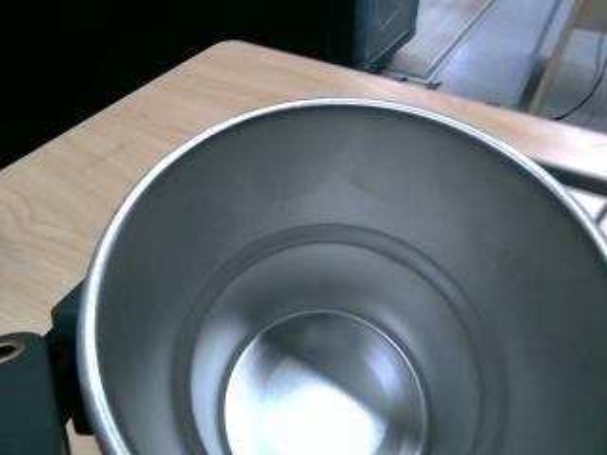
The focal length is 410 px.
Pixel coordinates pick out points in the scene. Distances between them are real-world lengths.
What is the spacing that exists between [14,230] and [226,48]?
0.345 meters

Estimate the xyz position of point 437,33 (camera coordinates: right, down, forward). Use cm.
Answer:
(65.8, -95.8, 203.6)

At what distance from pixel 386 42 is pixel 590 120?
31.87 inches

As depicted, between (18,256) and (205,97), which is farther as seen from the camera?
(205,97)

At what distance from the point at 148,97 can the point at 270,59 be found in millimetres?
154

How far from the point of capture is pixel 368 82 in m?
0.454

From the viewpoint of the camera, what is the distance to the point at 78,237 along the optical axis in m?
0.314

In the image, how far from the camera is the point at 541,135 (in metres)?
0.371

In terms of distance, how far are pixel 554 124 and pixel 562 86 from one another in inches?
58.87

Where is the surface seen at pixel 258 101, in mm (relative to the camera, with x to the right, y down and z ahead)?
(-48, -135, 440)

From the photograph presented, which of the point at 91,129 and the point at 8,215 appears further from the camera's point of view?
the point at 91,129

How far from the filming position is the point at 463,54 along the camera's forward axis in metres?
1.886

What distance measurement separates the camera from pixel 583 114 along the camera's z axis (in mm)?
1465

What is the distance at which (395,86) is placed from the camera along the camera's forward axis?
1.453ft

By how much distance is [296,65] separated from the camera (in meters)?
0.492

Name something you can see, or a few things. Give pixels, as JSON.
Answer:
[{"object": "cup", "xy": [368, 285]}]

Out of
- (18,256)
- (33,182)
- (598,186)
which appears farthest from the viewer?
(33,182)

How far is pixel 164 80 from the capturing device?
485 millimetres
